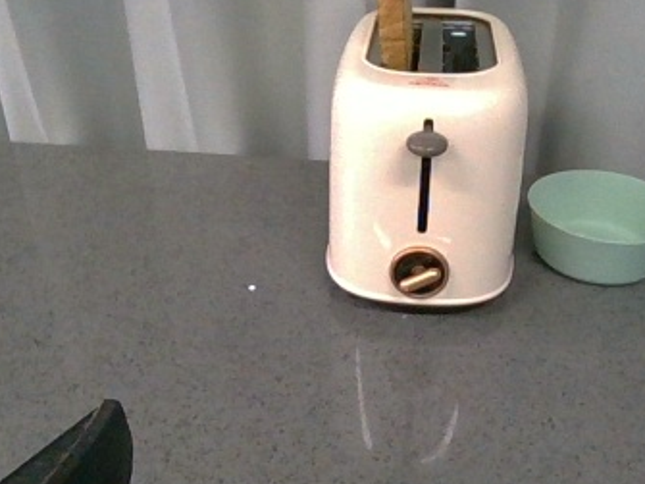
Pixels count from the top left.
I need the approach-axis distance from the fingertips to the toaster. In centimetres, please. Return JSON.
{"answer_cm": 35.6}
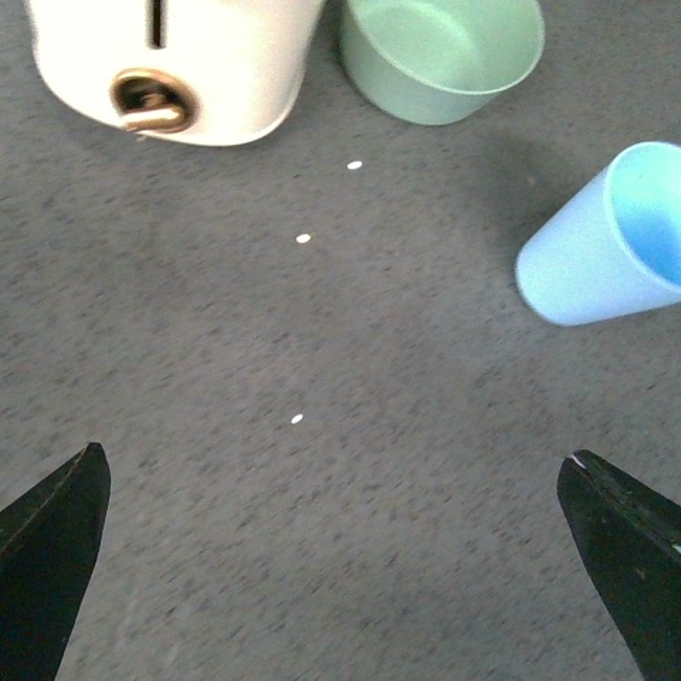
I need the approach-axis distance from the fingertips to the pale green bowl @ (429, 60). In centimetres, please. Return JSON.
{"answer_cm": 32.7}
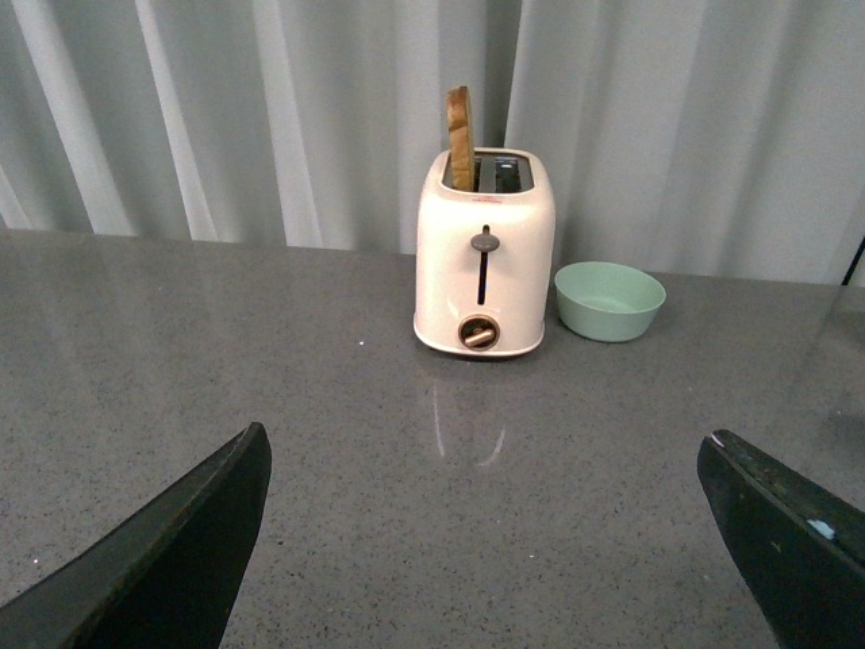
I need the approach-axis distance from the fingertips to the toaster. In centimetres, please. Return JSON.
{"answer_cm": 35.6}
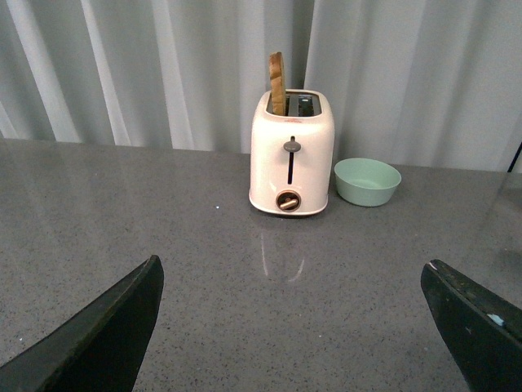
I need the approach-axis distance from the fingertips to the toaster. In centimetres, please. Return JSON.
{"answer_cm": 35.6}
